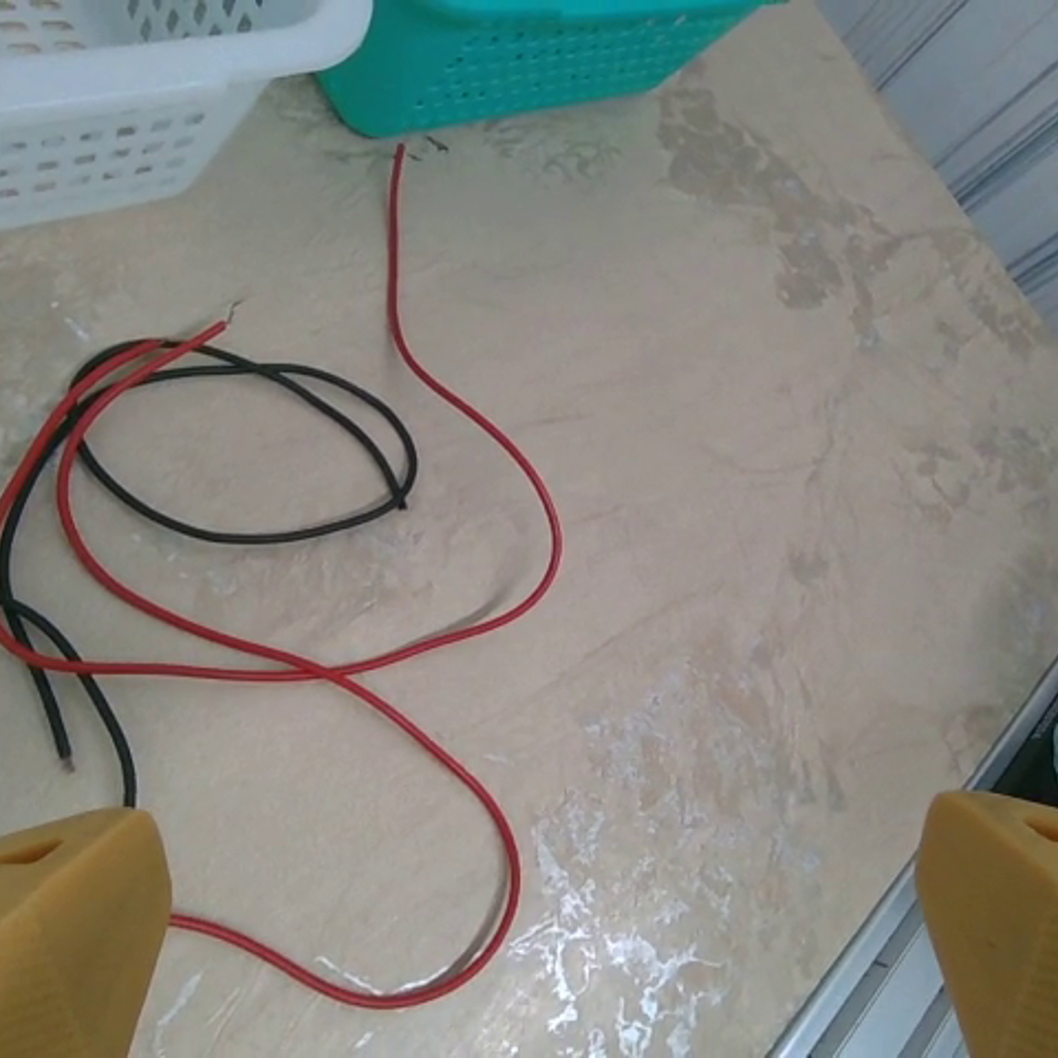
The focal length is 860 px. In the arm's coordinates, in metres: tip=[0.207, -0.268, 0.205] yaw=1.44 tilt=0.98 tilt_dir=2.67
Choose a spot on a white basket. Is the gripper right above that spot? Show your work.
White basket: pixel (87, 104)
Spot straight below the gripper: (242, 891)
Error right in the picture ≈ -0.078 m
Error up in the picture ≈ 0.165 m
Picture right, in the arm's axes = (cos(yaw), sin(yaw)) = (cos(1.44), sin(1.44)) = (0.130, 0.991)
Picture up, in the arm's axes = (-sin(yaw), cos(yaw)) = (-0.991, 0.130)
Move = error right · picture right + error up · picture up = -0.078 · (0.130, 0.991) + 0.165 · (-0.991, 0.130) = (-0.174, -0.056) m
New position = tip + move = (0.207, -0.268) + (-0.174, -0.056) = (0.033, -0.324) m
Length of the move = √((-0.174)² + (-0.056)²) = 0.183 m
Lined up (within 0.02 m)? 0.183 ≥ 0.02, so no
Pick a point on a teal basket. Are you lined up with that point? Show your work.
Teal basket: pixel (435, 65)
Spot straight below the gripper: (242, 891)
Error right in the picture ≈ 0.017 m
Error up in the picture ≈ 0.280 m
Picture right, in the arm's axes = (cos(yaw), sin(yaw)) = (cos(1.44), sin(1.44)) = (0.130, 0.991)
Picture up, in the arm's axes = (-sin(yaw), cos(yaw)) = (-0.991, 0.130)
Move = error right · picture right + error up · picture up = 0.017 · (0.130, 0.991) + 0.280 · (-0.991, 0.130) = (-0.275, 0.053) m
New position = tip + move = (0.207, -0.268) + (-0.275, 0.053) = (-0.068, -0.215) m
Length of the move = √((-0.275)² + 0.053²) = 0.280 m
Lined up (within 0.02 m)? 0.280 ≥ 0.02, so no
